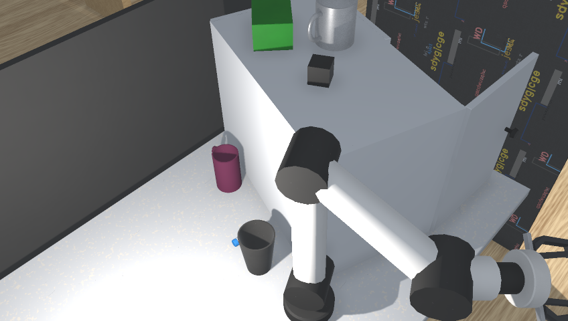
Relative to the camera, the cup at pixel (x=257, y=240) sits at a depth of 1156 mm.
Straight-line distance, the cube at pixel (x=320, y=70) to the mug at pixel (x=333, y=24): 130 mm.
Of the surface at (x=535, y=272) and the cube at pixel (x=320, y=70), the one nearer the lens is the surface at (x=535, y=272).
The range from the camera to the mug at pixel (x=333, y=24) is 1049 mm.
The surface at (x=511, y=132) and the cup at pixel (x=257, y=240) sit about 629 mm from each other.
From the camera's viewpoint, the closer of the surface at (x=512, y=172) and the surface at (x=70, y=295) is the surface at (x=70, y=295).
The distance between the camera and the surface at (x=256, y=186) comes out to 1312 mm.
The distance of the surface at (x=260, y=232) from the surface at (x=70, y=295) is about 438 mm.
